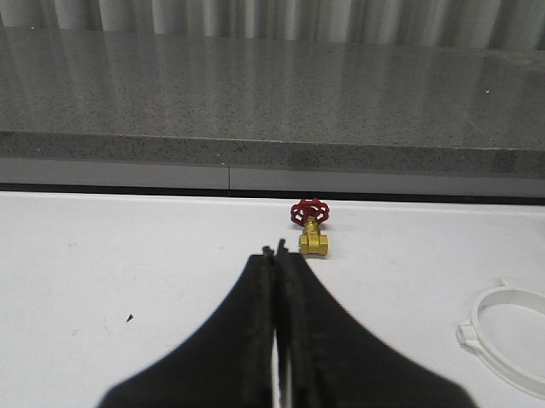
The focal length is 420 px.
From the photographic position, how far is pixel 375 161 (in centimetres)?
59.8

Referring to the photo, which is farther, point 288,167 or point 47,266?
point 288,167

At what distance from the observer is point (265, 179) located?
24.40 inches

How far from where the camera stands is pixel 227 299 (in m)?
0.094

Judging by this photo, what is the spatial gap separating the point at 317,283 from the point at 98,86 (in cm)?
74.3

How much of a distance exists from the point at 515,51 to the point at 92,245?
1.129 metres

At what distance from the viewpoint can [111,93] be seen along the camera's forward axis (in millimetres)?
715

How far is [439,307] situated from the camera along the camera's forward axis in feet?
1.504

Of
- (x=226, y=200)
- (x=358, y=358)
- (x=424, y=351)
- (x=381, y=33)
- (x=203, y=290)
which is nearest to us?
(x=358, y=358)

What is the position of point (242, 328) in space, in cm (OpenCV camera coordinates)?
(-0.6, 2.8, 8.0)

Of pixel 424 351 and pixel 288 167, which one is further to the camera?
pixel 288 167

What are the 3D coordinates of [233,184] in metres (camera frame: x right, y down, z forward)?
(-0.059, 0.000, 0.626)

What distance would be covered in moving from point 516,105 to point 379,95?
242 mm

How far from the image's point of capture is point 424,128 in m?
0.643

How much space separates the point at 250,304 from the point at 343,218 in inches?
20.24

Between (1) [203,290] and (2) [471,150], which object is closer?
(1) [203,290]

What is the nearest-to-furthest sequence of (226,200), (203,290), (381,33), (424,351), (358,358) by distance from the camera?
(358,358)
(424,351)
(203,290)
(226,200)
(381,33)

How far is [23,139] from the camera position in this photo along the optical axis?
1.898ft

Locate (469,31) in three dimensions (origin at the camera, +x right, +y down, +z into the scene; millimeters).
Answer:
(511, -399, 1096)

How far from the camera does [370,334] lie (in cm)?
7.8

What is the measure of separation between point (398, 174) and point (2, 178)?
1.897 feet

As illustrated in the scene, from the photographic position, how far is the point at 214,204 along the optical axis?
2.016ft

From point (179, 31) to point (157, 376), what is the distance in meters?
1.168
